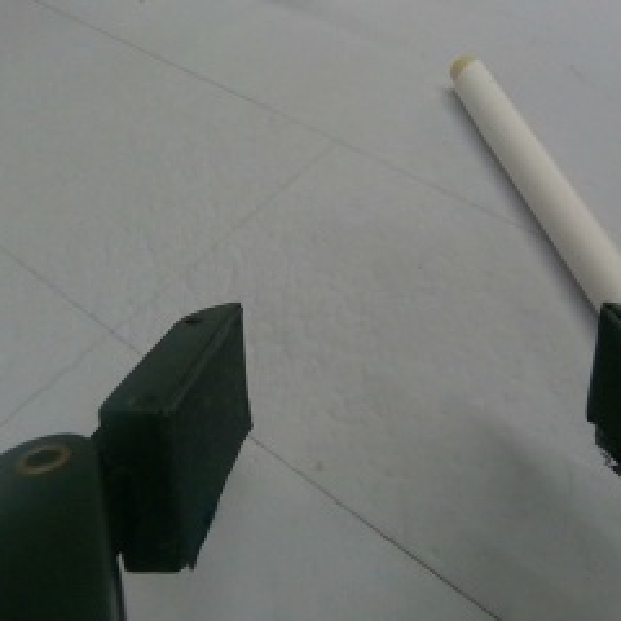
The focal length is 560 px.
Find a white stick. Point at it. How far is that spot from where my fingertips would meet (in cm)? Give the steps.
Where the fingertips would meet: at (413, 342), depth ≈ 11.2 cm
White stick: at (604, 275), depth ≈ 14.2 cm
Forward = object depth - fingertip depth = 14.2 - 11.2 = 3.0 cm
Right of the fingertips ≈ 5.1 cm
Down from the fingertips ≈ -1.5 cm
Straight-line distance = √(forward² + right² + down²) = √(3.0² + 5.1² + (-1.5)²) = 6.1 cm
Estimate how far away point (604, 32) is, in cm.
22.6
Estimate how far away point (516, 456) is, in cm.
12.2
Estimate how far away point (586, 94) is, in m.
0.201
